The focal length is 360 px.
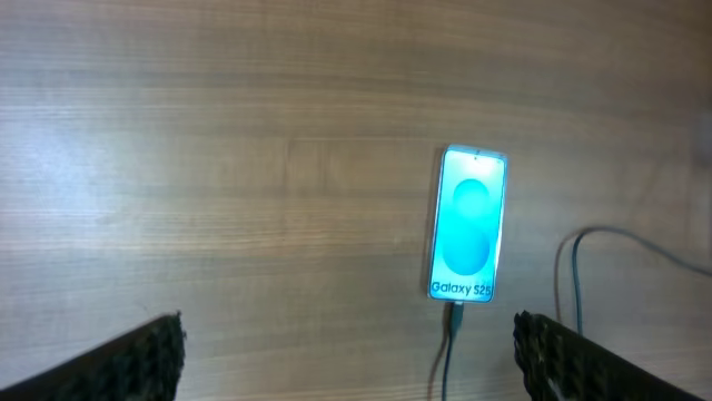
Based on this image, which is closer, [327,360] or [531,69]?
[327,360]

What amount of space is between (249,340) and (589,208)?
1.240ft

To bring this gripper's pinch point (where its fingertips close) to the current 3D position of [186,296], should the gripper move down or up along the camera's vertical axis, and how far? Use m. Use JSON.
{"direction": "down", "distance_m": 0.045}

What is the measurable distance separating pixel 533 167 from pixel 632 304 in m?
0.20

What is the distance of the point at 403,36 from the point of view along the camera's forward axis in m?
0.35

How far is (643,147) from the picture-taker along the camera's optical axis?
41.7cm

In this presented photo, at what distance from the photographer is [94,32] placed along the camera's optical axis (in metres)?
0.28

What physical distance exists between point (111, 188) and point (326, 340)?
0.721ft

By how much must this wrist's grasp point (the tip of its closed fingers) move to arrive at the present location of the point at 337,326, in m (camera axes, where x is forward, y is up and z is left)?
(0.233, -0.080, 0.016)

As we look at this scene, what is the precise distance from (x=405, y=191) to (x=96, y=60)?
0.922ft

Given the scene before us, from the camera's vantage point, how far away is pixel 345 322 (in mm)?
330

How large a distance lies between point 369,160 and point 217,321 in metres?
0.19

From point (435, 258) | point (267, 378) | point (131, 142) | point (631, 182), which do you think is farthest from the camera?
point (631, 182)

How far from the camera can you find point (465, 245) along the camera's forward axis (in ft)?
1.15

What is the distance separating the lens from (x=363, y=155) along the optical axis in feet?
1.10

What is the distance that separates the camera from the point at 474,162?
354 millimetres

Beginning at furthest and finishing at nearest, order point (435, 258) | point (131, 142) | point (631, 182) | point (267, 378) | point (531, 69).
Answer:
1. point (631, 182)
2. point (531, 69)
3. point (435, 258)
4. point (267, 378)
5. point (131, 142)

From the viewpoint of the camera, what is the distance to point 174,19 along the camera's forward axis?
0.30 meters

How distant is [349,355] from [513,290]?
0.594ft

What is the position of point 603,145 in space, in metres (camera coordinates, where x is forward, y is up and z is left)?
(0.403, 0.064, -0.279)

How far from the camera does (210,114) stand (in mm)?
305

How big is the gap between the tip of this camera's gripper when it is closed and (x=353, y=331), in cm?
25.1

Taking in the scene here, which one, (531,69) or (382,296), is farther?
(531,69)

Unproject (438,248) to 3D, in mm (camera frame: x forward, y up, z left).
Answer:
(346, -45, -79)

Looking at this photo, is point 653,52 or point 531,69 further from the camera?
point 653,52

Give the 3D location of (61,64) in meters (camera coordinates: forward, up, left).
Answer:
(0.279, 0.108, 0.231)

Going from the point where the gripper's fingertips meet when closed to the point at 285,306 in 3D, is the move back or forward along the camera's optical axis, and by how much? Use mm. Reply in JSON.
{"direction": "forward", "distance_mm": 222}
